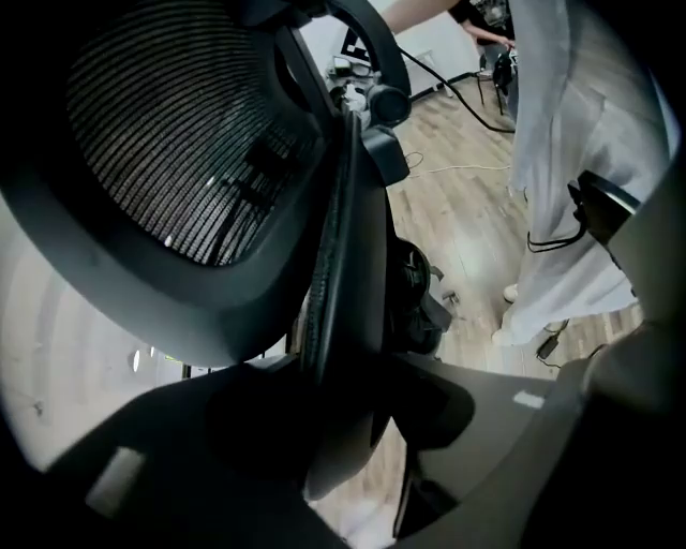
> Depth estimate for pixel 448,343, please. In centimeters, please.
About 76.3 centimeters.
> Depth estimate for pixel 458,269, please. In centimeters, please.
About 86.1 centimeters.
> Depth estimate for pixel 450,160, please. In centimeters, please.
About 110.2 centimeters.
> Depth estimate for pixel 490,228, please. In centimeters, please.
About 78.5 centimeters.
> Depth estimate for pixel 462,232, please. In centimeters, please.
About 90.5 centimeters.
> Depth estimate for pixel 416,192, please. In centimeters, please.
About 125.0 centimeters.
